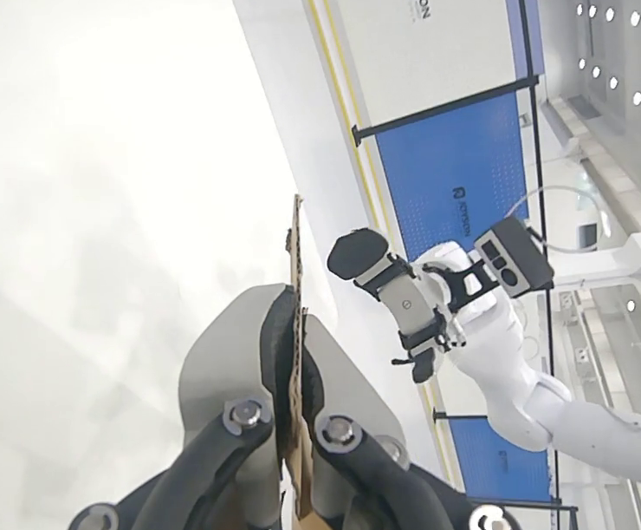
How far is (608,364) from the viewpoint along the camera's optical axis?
5409 millimetres

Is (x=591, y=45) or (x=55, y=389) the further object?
(x=591, y=45)

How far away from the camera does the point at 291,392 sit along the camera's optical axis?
111mm

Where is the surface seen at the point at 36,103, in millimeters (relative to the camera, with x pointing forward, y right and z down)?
(295, -203, -116)

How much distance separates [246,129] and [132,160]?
0.23m

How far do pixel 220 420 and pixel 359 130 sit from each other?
10.834ft

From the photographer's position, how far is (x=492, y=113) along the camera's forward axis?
2892 millimetres

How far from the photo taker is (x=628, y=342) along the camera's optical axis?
5504 mm

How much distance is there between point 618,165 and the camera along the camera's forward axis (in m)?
6.07

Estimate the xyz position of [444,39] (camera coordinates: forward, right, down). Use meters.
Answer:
(2.756, 0.766, -1.385)

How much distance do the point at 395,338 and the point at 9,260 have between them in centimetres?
331.5

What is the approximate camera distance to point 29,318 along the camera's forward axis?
0.26 metres

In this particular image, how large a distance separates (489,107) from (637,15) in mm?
4212

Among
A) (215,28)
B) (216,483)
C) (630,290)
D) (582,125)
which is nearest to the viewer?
(216,483)

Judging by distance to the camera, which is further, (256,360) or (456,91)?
(456,91)

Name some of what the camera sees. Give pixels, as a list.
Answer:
- carton (293, 236)

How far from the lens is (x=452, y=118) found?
9.765 feet

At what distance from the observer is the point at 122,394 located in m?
0.32
